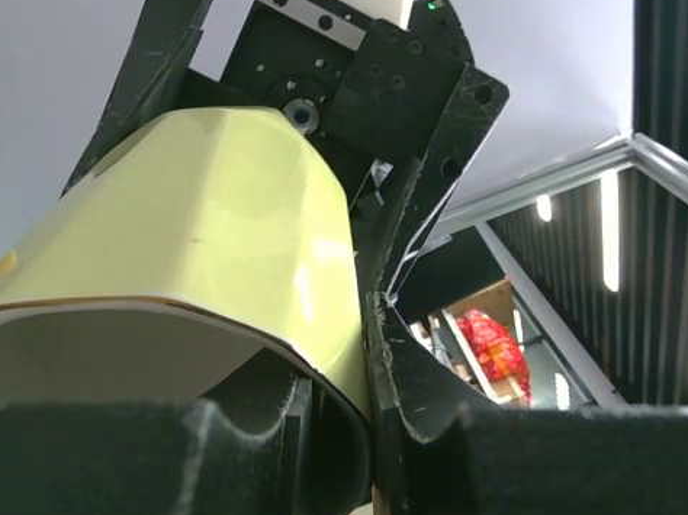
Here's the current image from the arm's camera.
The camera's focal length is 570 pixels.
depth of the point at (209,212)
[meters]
0.113 m
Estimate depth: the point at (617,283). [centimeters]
383.2 cm
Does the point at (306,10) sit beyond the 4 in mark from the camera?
yes
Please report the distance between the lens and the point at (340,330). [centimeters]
11.4 cm
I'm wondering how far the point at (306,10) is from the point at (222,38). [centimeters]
43.7 cm
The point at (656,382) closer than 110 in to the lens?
no
